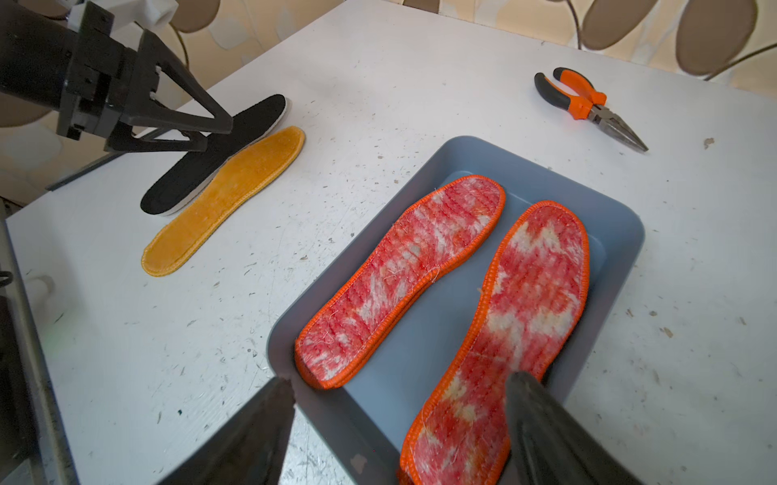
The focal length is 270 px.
1. Relative to the gripper, which way, right or left in the camera view, is the red-speckled insole at 446,224's sideways misalignment?
Right.
2. To slide the black insole at 195,167 toward the red-speckled insole at 446,224, which way do I push it, right or left, from the camera's view?
Right.
3. Is the horizontal gap from the black insole at 195,167 to the left edge bigger than half the image width?
No.
4. If you stood in front of the camera looking at it, would the orange-yellow insole at 260,162 be on your left?
No.
5. If the camera were focused on the red-speckled insole at 446,224, would switching to the black insole at 195,167 mean focusing nearer?
No.
